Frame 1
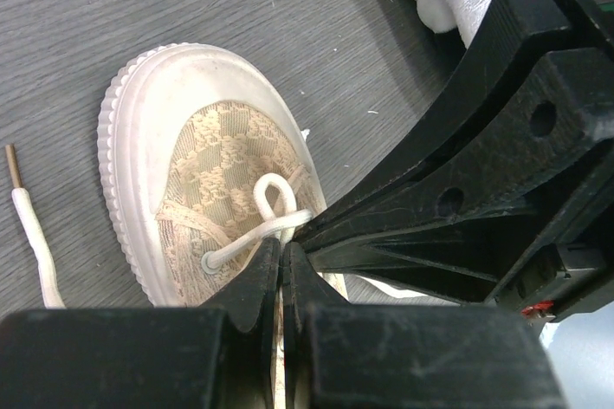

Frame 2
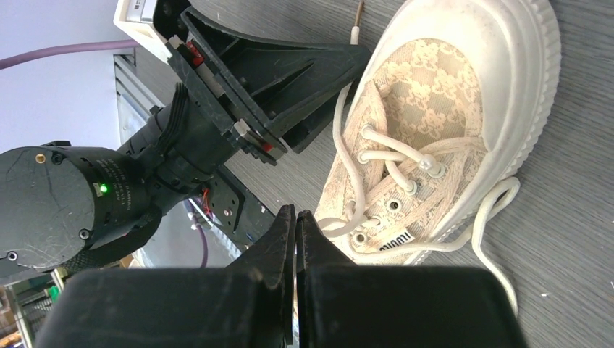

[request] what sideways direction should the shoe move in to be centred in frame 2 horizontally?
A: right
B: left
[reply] B
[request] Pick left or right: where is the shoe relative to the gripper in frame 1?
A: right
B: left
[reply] B
